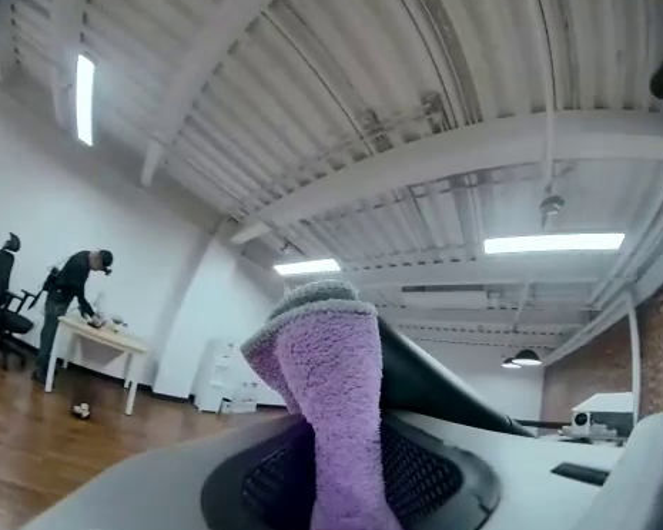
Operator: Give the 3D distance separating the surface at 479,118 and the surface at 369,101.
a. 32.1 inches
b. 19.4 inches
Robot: a. 32.1 inches
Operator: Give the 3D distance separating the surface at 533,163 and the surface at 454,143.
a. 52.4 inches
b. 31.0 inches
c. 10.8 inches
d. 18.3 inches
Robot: b. 31.0 inches
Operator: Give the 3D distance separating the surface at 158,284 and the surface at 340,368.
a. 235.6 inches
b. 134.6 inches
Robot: b. 134.6 inches
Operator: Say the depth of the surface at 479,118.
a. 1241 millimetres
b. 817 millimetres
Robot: a. 1241 millimetres
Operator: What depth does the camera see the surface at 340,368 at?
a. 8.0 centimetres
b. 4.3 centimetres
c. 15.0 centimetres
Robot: a. 8.0 centimetres
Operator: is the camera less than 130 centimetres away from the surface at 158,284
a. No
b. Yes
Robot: a. No
